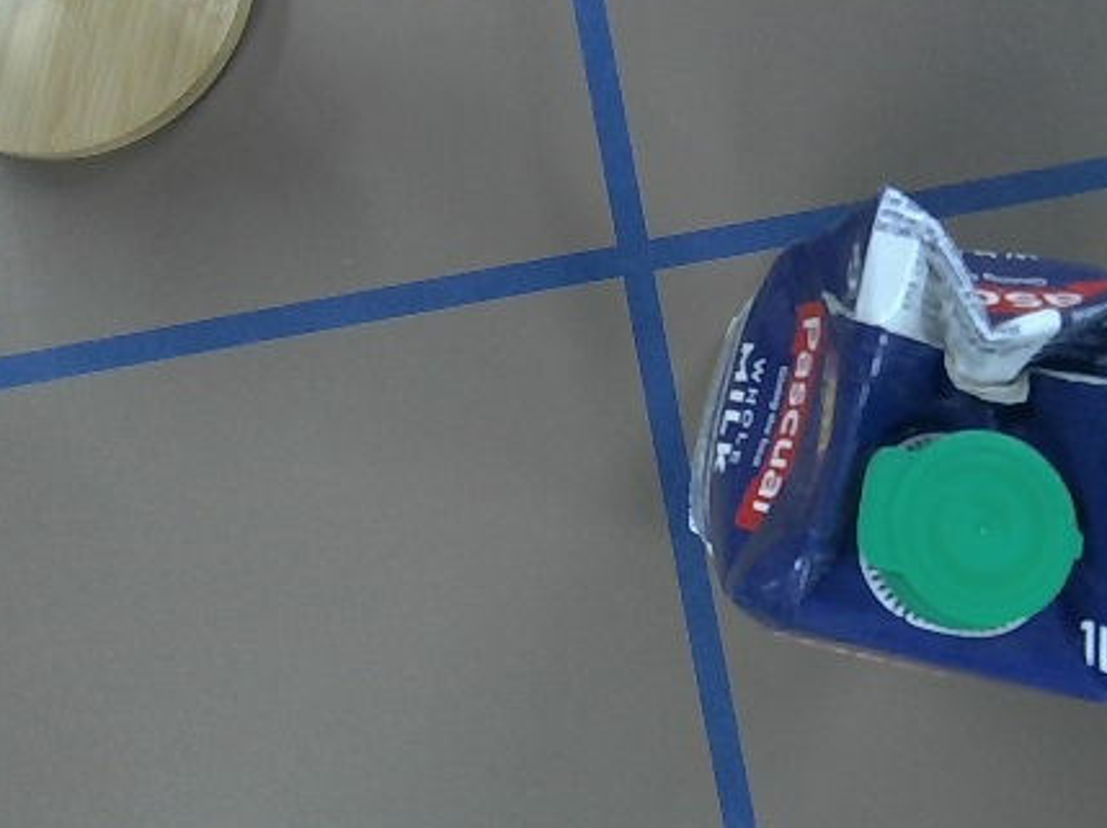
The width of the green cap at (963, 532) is 3.6cm.
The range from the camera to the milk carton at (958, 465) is 18.9cm.
